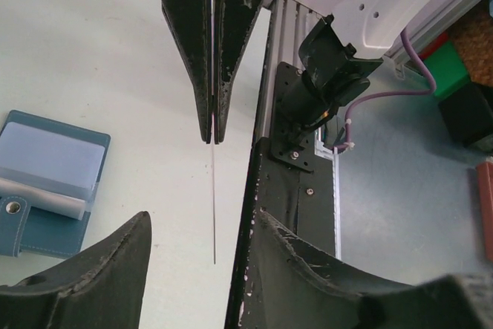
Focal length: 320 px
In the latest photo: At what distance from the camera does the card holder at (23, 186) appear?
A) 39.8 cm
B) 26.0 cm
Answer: B
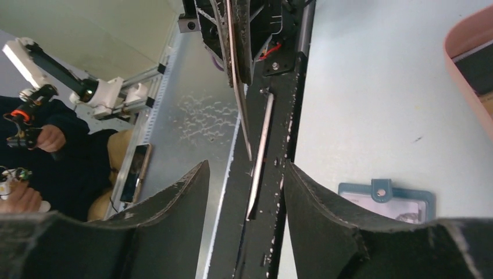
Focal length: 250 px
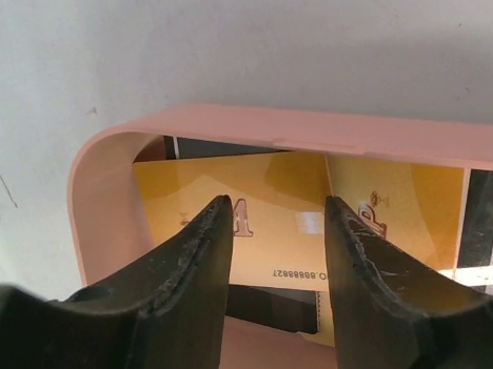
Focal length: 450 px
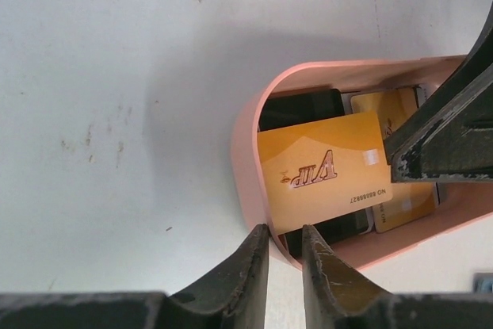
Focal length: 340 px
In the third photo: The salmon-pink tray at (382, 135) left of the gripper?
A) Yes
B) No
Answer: B
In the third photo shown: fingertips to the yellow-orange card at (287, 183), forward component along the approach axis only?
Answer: 0.7 cm.
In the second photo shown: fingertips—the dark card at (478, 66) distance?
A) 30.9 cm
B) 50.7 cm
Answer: A
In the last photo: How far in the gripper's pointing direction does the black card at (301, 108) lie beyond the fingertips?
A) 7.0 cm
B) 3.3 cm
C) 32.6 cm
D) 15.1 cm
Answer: A
